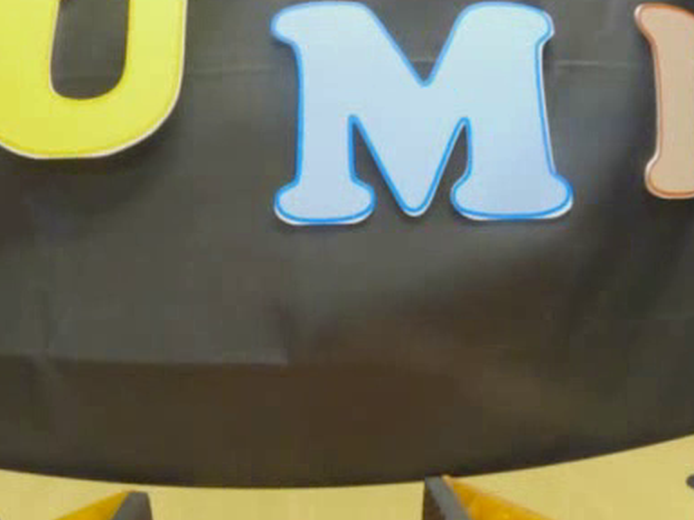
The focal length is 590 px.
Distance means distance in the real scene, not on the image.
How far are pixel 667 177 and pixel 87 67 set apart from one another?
785mm

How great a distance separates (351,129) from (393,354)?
1.055 ft

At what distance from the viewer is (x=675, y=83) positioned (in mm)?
684

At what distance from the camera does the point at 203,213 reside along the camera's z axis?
0.674 meters

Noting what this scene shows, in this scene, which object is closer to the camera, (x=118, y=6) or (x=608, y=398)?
(x=118, y=6)

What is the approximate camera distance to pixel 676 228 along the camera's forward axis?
74.6 centimetres

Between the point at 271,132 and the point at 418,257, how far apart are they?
0.248m

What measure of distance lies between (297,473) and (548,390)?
0.361 m

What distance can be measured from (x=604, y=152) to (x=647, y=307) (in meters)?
0.258

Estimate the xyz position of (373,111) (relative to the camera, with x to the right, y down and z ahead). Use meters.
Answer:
(0.035, -0.205, 0.680)

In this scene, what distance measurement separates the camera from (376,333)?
711 millimetres

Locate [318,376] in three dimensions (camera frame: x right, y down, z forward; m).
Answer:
(-0.033, 0.165, 0.707)

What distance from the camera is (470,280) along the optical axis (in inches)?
28.12

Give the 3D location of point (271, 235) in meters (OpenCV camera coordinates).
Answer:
(-0.089, -0.033, 0.686)

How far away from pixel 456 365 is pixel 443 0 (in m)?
0.538

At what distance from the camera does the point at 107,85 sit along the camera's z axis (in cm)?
64.3

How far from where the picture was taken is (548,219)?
718 millimetres

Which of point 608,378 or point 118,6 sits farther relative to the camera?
point 608,378

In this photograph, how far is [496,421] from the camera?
0.743 metres

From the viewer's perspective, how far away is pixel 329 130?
2.224 feet

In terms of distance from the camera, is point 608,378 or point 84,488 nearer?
point 84,488
